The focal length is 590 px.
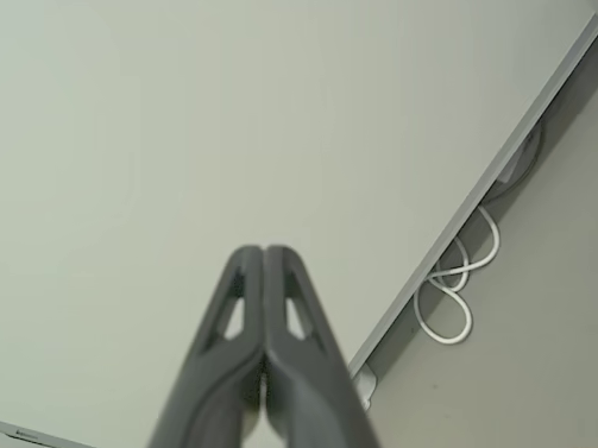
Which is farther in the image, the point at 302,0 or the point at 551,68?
the point at 551,68

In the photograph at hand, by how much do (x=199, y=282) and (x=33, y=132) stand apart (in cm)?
29.3

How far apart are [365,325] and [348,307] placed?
0.155 feet

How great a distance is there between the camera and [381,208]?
0.80 m

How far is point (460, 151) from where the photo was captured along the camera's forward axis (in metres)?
0.77

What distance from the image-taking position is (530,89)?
746 mm

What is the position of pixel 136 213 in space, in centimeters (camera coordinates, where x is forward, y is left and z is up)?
(75.0, 21.4, 1.4)

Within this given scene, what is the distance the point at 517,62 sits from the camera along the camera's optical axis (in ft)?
2.38

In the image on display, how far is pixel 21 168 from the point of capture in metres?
0.70

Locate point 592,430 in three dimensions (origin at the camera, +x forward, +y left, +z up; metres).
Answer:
(0.598, -0.298, -0.211)

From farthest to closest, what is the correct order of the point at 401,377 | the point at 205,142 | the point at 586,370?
the point at 401,377 → the point at 205,142 → the point at 586,370

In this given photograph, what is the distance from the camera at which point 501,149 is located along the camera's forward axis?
0.78 metres

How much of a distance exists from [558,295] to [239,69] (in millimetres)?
464

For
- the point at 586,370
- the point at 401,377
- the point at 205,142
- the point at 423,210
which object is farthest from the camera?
the point at 401,377

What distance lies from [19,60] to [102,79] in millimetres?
93

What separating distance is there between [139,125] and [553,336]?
55.1 centimetres

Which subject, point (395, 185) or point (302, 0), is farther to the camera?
point (395, 185)

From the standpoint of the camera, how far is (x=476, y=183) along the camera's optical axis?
79.9cm

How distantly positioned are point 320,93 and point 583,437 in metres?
0.48

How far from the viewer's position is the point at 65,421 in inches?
35.76

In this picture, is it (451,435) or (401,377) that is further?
(401,377)

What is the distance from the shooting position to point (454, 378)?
81.7cm

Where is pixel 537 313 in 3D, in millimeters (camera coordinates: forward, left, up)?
(723, -291, -109)
